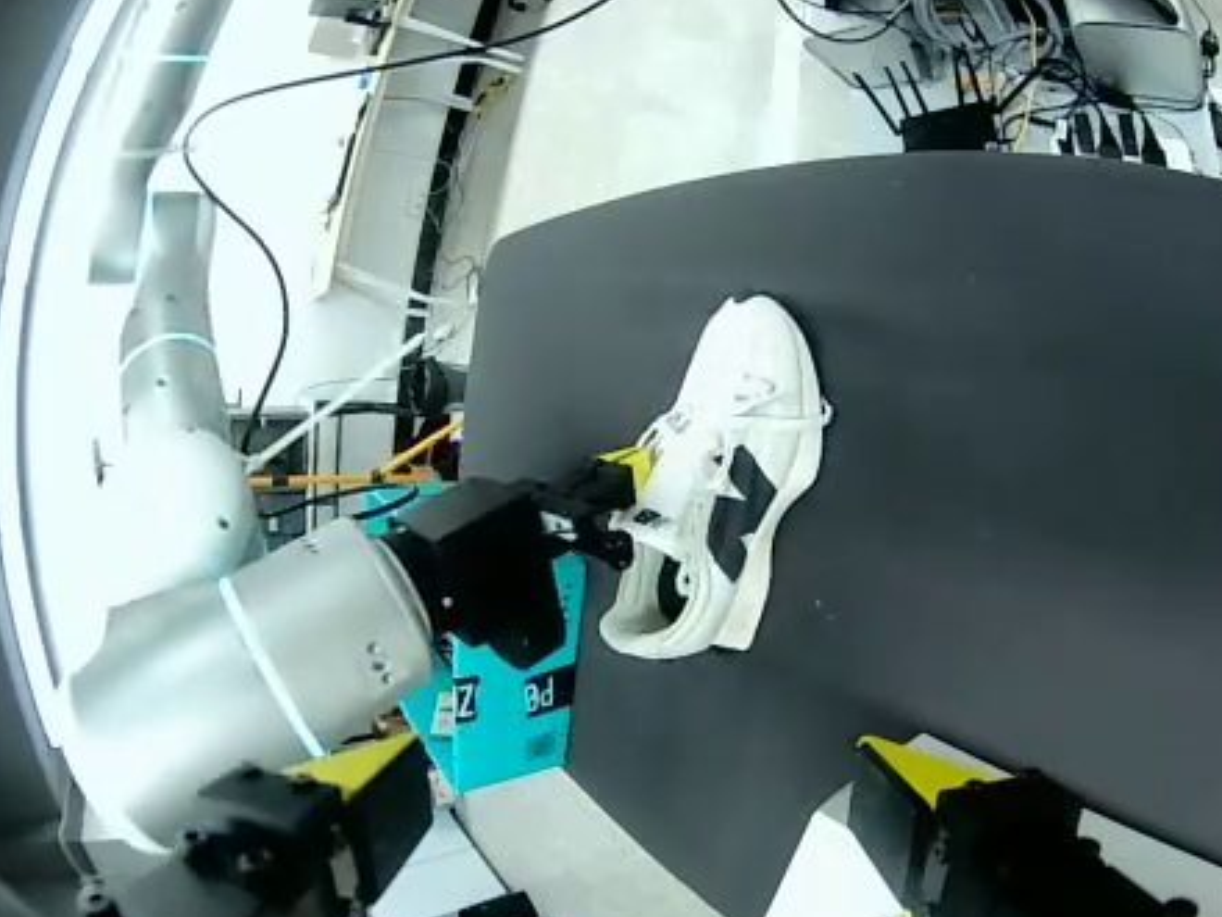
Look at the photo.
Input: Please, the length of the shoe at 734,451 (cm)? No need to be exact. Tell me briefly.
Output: close to 28 cm
